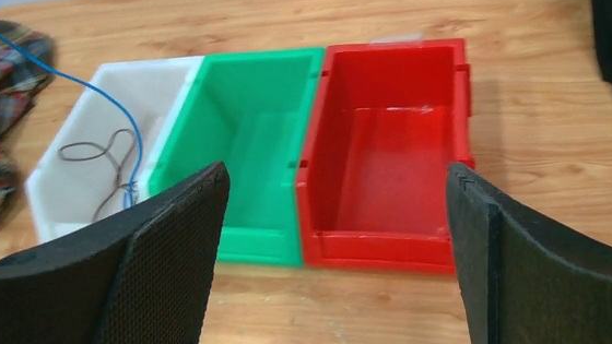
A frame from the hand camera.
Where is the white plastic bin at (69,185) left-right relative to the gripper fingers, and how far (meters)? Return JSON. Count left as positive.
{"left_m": 0.255}
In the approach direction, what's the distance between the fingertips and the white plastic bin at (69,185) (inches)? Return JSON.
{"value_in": 5.6}
